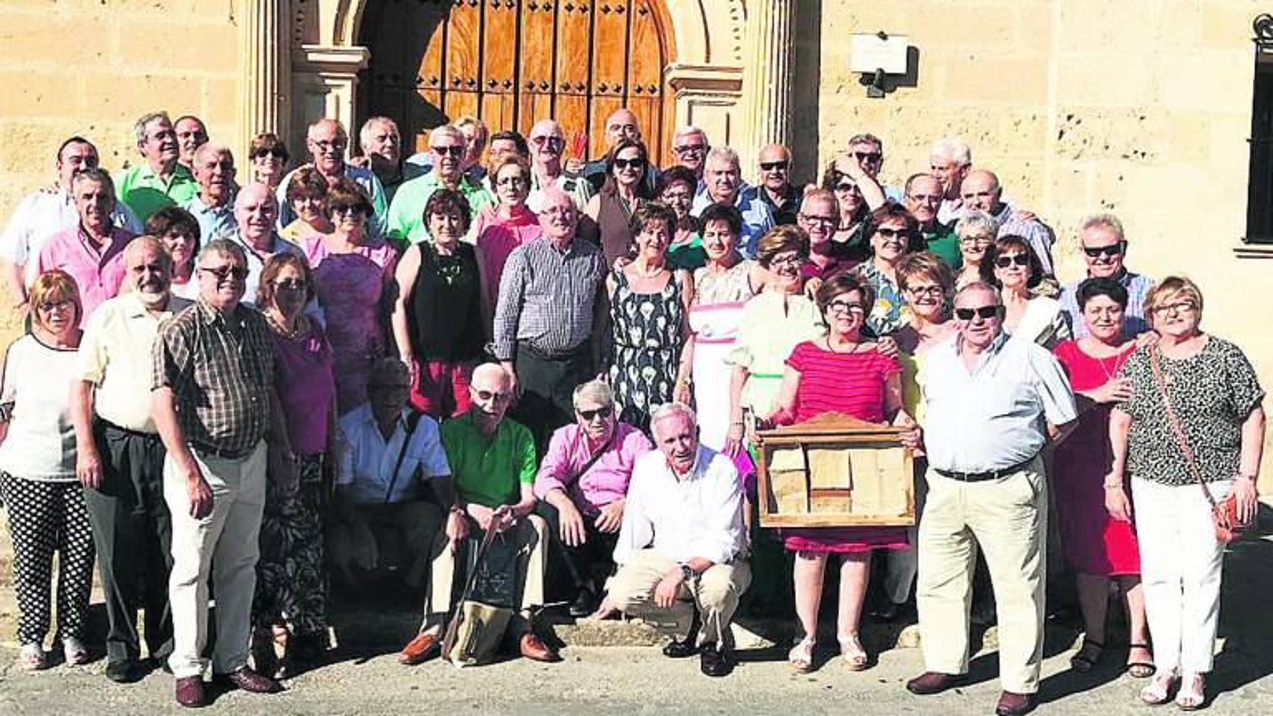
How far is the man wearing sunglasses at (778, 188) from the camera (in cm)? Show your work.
Edges: (767, 144), (785, 223)
Physical size ≈ 37.0 cm
Size in the image = √((785 - 767)² + (223 - 144)²) = 81 px
Focal length ≈ 1710 px
Distance = focal length × physical size / size in the image = 1710 × 37.0 / 81 = 781.1 cm
